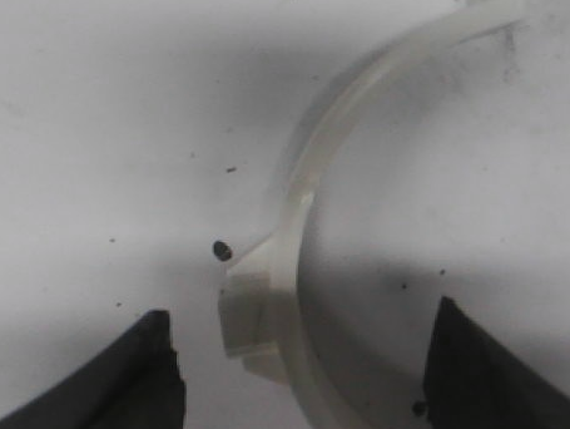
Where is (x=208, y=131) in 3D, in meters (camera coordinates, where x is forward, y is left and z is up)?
(0.146, 0.018, 0.020)

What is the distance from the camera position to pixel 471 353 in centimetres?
10.5

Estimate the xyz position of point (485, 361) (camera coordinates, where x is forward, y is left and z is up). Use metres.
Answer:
(0.100, -0.033, -0.024)

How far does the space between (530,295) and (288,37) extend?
0.086m

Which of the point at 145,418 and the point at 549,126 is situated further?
the point at 549,126

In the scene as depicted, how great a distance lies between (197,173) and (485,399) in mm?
83

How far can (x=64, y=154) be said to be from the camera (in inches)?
5.81

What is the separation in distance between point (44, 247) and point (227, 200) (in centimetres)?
4.5

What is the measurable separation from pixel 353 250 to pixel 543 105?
56mm

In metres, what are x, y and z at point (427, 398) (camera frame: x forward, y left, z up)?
(0.127, -0.030, -0.038)

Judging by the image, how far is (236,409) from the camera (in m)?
0.154

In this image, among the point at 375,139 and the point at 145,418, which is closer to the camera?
the point at 145,418

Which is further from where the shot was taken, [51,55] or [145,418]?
[51,55]

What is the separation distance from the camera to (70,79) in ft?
0.477

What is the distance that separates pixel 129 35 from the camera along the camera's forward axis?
144mm

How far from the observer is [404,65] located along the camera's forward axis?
14.4 centimetres

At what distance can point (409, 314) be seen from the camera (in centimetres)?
15.1

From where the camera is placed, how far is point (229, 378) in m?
0.153

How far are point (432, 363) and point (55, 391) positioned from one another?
0.239 ft

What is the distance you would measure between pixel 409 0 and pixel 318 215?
0.054 meters

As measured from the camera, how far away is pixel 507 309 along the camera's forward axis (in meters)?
0.151
